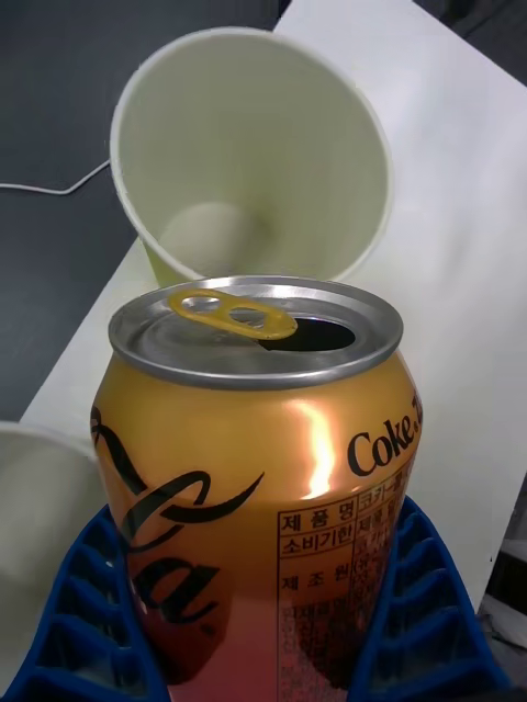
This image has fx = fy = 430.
Operator: The point at (24, 381) closer than the point at (480, 69)? Format: JSON
Robot: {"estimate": false}
Operator: Is the camera more than 2000 millimetres away from the point at (58, 262)? Format: JSON
Robot: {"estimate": false}
Operator: What distance is the point at (471, 161) from the camera at? [mm] Format: JSON
Robot: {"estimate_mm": 660}
Operator: Which sits in front relative to the camera, the point at (102, 158) or the point at (397, 161)? Format: JSON
Robot: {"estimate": "point at (397, 161)"}
Operator: Guess how far the point at (306, 204) is from the lens. [mm] Format: JSON
Robot: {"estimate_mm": 449}
